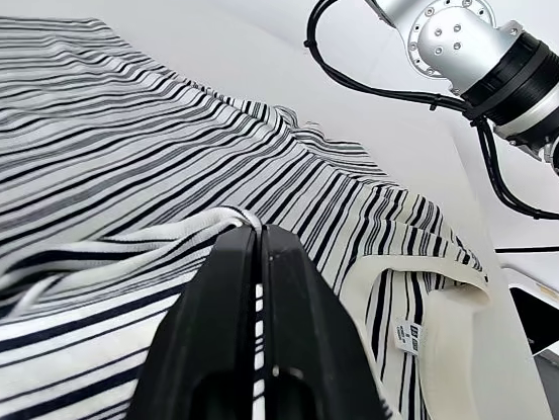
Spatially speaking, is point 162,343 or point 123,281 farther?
point 123,281

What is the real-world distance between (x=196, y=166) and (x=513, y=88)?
235 millimetres

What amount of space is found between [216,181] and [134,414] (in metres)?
0.188

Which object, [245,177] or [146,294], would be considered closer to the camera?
[146,294]

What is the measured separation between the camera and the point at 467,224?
0.363m

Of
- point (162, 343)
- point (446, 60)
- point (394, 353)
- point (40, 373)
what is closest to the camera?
point (162, 343)

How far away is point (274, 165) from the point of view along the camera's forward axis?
0.917 ft

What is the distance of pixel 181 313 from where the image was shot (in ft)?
0.195

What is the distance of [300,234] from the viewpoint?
0.707ft

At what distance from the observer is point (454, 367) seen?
17.2 cm

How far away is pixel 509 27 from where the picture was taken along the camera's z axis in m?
0.227

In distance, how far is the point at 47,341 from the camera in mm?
105

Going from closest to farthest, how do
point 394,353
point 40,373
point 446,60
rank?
point 40,373
point 394,353
point 446,60

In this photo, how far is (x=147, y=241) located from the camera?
155 millimetres

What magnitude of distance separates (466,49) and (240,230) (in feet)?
0.782

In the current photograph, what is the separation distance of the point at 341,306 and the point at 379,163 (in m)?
0.360

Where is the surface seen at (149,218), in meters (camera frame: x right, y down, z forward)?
(-0.073, 0.005, 0.169)

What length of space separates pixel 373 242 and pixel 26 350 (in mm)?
209

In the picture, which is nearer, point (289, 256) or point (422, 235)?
point (289, 256)

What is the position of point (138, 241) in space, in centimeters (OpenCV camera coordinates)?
(-7.2, 1.6, 15.3)

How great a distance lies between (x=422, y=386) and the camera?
0.533 feet

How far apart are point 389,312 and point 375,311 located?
0.010m

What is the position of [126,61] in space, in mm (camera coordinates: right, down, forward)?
(-169, -164, 339)
